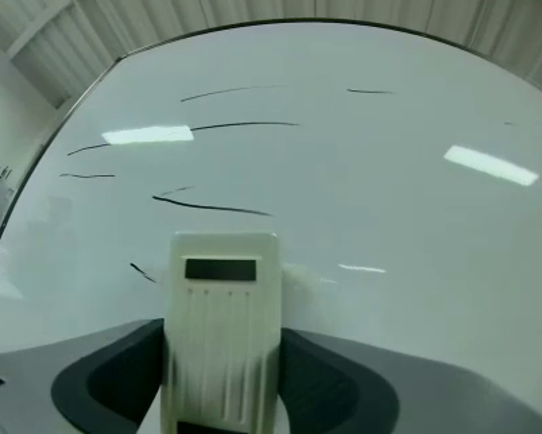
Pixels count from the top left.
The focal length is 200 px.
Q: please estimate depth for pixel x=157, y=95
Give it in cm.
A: ~21.7cm
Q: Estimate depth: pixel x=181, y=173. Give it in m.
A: ~0.154m
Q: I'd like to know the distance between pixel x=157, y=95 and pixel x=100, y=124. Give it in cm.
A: ~9.4cm
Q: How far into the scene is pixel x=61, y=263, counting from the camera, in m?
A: ~0.124m
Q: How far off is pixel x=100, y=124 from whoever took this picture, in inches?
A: ~8.3in
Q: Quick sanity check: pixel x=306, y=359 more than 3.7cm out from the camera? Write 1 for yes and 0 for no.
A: 1
